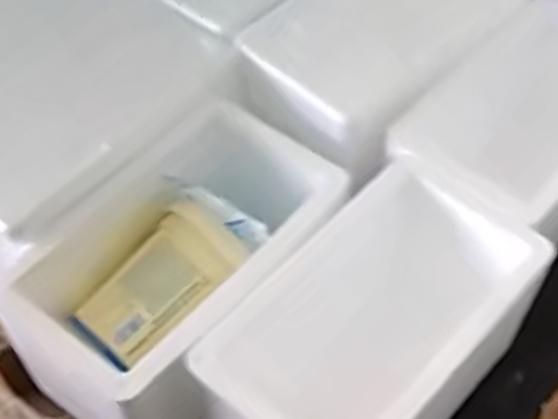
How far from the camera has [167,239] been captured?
2.204 feet

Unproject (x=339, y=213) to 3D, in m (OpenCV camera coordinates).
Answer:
(0.047, 0.004, 0.636)

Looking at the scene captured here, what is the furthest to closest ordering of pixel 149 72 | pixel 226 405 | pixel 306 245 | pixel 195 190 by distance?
1. pixel 149 72
2. pixel 195 190
3. pixel 306 245
4. pixel 226 405

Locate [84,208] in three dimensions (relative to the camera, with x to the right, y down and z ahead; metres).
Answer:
(-0.152, 0.001, 0.656)

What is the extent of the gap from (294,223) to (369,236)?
0.059m

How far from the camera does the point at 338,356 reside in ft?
1.896

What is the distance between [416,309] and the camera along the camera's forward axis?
0.605m

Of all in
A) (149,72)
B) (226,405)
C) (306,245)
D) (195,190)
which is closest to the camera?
(226,405)

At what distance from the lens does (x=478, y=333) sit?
0.568 meters

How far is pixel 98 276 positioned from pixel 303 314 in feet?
0.600

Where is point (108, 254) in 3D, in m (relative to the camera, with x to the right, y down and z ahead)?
(-0.137, 0.038, 0.674)

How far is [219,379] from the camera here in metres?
0.560

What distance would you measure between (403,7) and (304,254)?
0.327 meters

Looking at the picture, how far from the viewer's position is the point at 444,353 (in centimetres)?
56.1

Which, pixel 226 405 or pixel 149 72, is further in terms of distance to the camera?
pixel 149 72

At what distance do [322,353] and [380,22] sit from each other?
14.75 inches

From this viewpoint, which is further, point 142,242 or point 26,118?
point 26,118

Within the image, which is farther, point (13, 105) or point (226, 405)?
point (13, 105)

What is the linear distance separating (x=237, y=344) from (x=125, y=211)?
0.164 metres

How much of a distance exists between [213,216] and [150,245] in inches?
2.23

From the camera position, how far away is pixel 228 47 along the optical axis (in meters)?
0.739

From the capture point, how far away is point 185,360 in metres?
0.552

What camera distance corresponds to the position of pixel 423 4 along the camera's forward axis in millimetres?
827
